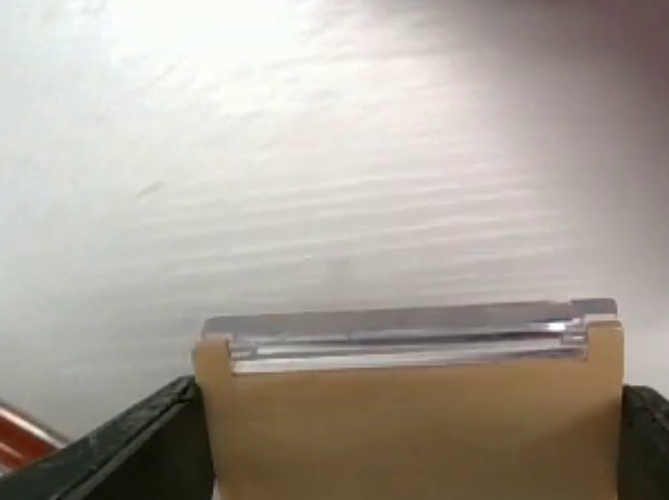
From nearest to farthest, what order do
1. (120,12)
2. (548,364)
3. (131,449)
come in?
1. (131,449)
2. (548,364)
3. (120,12)

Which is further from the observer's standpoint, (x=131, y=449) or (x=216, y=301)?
(x=216, y=301)

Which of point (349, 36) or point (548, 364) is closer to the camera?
point (548, 364)

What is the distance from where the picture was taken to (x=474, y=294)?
0.23m

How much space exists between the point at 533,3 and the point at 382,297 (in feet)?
0.27

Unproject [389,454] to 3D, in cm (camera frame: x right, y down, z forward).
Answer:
(0.9, 3.3, 14.0)

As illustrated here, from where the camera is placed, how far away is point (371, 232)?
227 mm

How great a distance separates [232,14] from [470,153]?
0.220 ft

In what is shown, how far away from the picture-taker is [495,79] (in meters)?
0.22

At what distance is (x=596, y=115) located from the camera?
0.736 feet

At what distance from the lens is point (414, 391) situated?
5.37 inches

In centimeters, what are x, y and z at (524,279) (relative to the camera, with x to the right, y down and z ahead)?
(5.0, 0.8, 23.0)

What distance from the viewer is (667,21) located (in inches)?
8.73

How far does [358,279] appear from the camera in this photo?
0.751 feet

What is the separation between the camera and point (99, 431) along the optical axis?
4.72 inches

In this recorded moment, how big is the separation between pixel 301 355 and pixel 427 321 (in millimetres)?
20

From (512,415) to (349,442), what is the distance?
0.087 feet

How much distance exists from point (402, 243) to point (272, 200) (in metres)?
0.04

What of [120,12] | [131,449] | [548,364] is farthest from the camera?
[120,12]

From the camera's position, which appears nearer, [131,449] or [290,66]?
[131,449]

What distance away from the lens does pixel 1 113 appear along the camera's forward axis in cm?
22.2

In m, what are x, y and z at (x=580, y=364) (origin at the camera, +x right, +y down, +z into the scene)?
(0.038, 0.018, 0.132)

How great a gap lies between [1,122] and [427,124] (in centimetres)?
10.2
